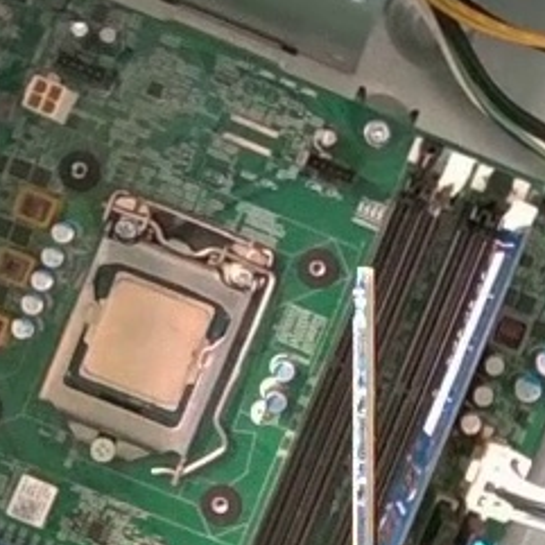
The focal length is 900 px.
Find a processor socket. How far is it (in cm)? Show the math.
Pixel: (161, 326)
Edges: (117, 442), (199, 222)
Span in the image = √((199 − 117)² + (442 − 222)²) = 235 px
Real span ≈ 6.8 cm
Depth = focal length × real span ÷ span in the image = 900 × 6.8 ÷ 235 = 26.0 cm
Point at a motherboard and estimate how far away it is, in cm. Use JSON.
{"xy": [5, 437], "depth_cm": 26.1}
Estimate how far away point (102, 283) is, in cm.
25.9
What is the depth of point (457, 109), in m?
0.275
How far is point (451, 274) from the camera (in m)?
0.257
